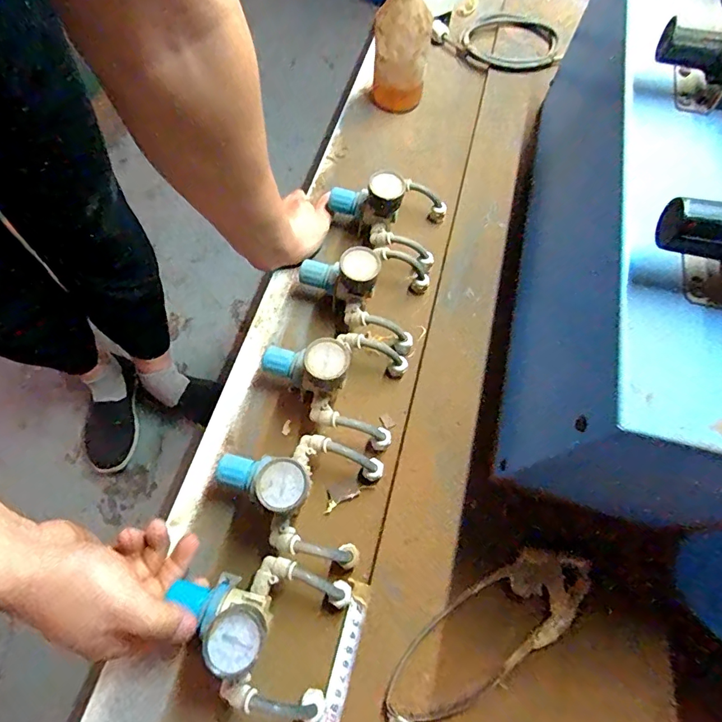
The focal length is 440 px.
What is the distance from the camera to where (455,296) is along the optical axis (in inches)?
19.78

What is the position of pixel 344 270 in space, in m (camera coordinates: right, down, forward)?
(-0.016, -0.091, 0.433)

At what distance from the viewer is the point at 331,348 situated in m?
0.398

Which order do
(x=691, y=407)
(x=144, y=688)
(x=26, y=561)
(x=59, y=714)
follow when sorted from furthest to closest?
(x=59, y=714)
(x=144, y=688)
(x=26, y=561)
(x=691, y=407)

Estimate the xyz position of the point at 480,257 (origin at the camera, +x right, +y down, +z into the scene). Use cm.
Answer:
(14.5, -12.7, 52.5)

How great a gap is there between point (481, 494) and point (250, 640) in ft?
0.751

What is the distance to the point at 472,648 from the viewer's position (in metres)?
0.374

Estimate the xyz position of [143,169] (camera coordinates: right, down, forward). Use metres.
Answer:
(-0.584, -0.516, 1.164)

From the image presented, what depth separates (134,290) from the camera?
72.8 cm

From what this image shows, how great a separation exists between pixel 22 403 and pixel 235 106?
889 mm

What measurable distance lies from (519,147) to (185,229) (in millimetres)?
889

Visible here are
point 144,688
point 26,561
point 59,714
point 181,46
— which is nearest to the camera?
point 181,46

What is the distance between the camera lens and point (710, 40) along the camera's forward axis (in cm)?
27.9

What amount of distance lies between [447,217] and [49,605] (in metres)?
0.519

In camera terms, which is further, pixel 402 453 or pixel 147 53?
pixel 402 453

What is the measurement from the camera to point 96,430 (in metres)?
0.957

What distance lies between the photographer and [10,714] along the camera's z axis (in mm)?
808

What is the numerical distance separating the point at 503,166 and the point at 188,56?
17.60 inches

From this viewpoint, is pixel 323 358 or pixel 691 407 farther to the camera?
pixel 323 358

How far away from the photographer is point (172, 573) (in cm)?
38.4

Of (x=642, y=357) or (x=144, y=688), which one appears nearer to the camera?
(x=642, y=357)

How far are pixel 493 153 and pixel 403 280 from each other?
246mm

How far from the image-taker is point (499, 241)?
53.8cm
